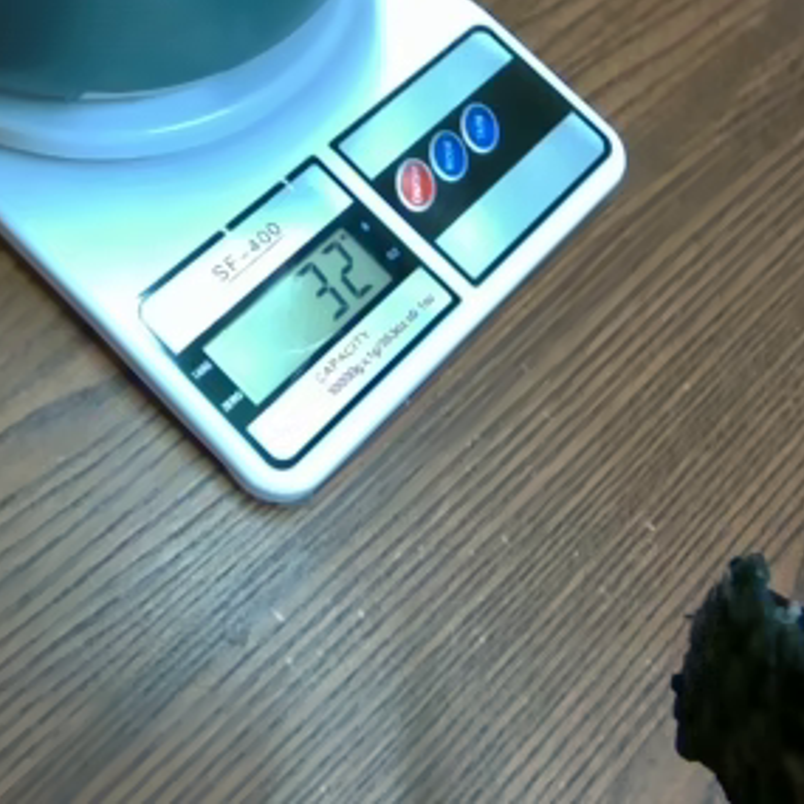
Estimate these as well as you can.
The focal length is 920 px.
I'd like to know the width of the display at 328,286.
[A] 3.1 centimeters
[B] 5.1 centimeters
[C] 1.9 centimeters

C

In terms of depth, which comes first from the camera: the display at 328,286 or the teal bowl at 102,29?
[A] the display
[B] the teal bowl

B

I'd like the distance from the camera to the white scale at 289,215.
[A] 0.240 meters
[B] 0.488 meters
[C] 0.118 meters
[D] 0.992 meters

A

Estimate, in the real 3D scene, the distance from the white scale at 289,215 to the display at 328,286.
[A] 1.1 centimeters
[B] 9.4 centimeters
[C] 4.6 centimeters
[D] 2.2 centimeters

D

